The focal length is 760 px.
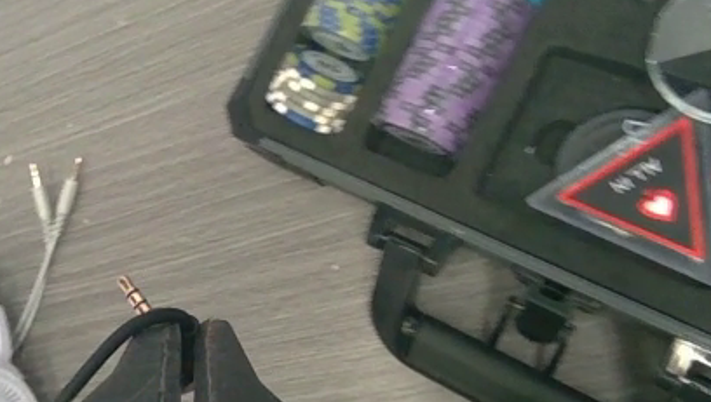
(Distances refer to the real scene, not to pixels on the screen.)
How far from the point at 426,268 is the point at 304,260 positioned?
0.260 feet

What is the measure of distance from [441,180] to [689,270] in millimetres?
94

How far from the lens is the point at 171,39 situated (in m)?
0.44

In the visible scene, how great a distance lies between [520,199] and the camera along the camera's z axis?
0.32 m

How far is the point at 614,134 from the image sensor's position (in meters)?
0.32

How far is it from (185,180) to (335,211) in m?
0.09

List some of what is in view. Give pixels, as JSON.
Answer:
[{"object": "thin black cable", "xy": [77, 383]}]

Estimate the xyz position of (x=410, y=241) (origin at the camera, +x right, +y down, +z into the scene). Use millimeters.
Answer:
(22, 17, 332)

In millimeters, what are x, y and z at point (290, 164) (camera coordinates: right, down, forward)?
(-33, -18, 374)

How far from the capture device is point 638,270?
299 mm

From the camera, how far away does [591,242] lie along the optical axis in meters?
0.31

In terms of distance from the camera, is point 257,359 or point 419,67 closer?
point 419,67

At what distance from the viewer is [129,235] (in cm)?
41.4

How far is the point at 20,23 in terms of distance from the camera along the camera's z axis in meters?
0.47

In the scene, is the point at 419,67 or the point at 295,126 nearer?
the point at 419,67

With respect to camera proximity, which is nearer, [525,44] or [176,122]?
[525,44]

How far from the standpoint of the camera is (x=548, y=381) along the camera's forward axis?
323mm

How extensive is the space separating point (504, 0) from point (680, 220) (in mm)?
106
